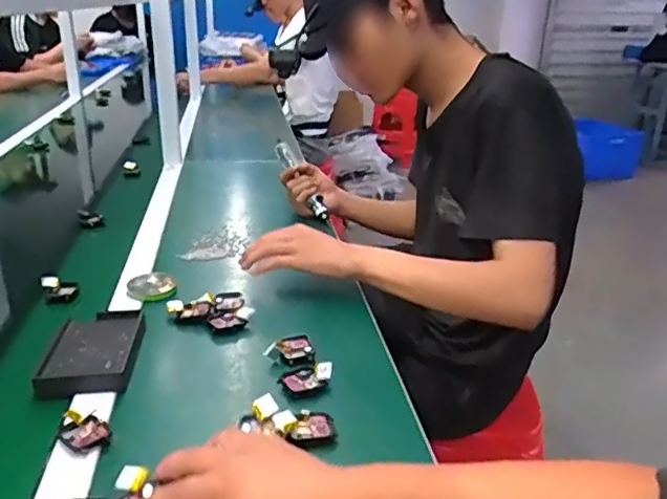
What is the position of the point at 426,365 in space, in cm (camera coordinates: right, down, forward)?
(15.0, 18.8, 98.1)

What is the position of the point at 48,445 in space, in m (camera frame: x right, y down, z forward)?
(-0.262, 0.180, 0.557)

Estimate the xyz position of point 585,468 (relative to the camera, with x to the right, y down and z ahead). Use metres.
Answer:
(0.172, 0.149, 0.414)

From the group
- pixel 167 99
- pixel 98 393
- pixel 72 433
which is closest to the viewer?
pixel 72 433

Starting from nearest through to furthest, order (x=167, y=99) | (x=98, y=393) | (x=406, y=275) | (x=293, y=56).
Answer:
(x=98, y=393) → (x=406, y=275) → (x=293, y=56) → (x=167, y=99)

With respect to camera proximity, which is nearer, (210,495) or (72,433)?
(210,495)

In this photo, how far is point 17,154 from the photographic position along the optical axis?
2.626m

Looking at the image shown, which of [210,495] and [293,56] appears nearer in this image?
[210,495]

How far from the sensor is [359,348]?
2.435 ft

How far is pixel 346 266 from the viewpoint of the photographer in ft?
2.643

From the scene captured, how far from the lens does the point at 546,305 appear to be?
0.748 metres

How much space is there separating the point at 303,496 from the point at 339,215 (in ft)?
2.534

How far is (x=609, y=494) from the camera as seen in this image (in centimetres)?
38.6

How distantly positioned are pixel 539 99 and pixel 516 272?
8.74 inches

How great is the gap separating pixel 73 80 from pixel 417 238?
1679 mm

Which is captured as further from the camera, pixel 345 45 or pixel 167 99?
pixel 167 99

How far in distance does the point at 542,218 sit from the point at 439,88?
0.277m

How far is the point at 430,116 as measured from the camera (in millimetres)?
998

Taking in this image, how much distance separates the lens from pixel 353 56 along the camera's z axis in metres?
0.910

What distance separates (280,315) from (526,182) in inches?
14.53

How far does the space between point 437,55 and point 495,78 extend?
100 millimetres

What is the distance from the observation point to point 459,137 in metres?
0.850

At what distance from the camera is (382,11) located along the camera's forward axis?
840 mm
